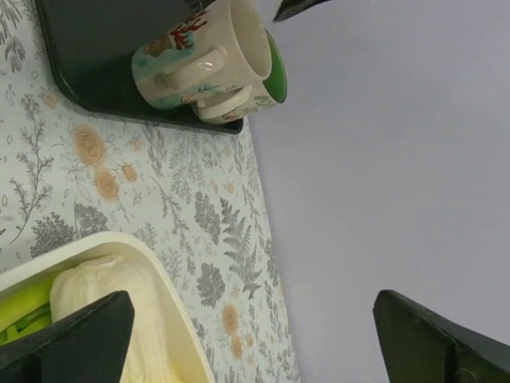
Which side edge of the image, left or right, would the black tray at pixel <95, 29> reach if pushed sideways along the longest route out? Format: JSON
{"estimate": "right"}
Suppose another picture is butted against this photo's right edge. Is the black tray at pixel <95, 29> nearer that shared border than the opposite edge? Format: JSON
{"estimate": "no"}
